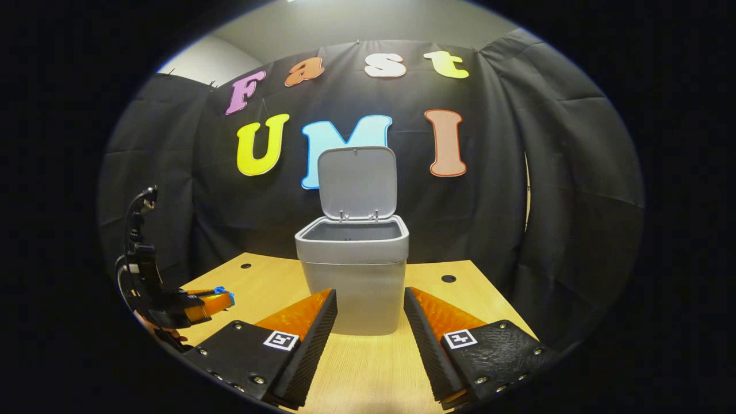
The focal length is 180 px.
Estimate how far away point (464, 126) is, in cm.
56.9
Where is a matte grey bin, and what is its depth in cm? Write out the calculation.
Position in the image: (353, 242)
Edges: (295, 240), (408, 240)
Span in pixels = 408 - 295 = 113 px
Physical span: about 18.7 cm
Distance = focal length * physical span / span in pixels = 180 * 18.7 / 113 = 29.8 cm
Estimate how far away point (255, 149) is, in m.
0.66
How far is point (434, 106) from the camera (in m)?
0.56
